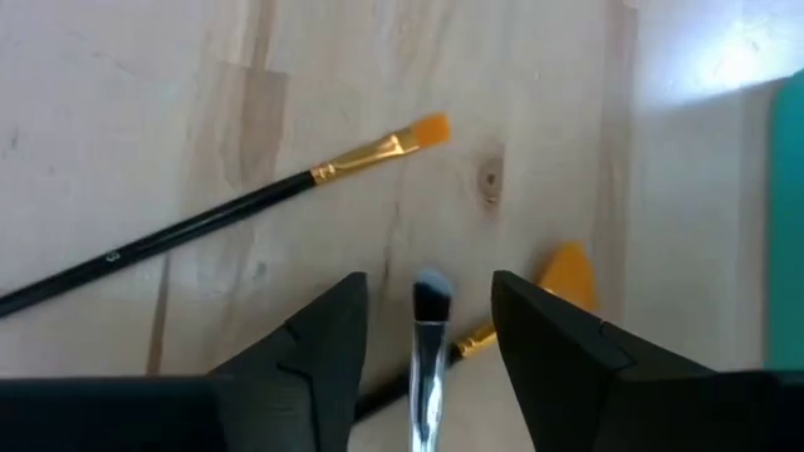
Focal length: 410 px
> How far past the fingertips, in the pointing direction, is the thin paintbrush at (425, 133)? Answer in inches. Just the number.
0.9
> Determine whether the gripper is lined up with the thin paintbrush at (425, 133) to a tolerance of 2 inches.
yes
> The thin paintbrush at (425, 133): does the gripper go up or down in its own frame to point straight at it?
up
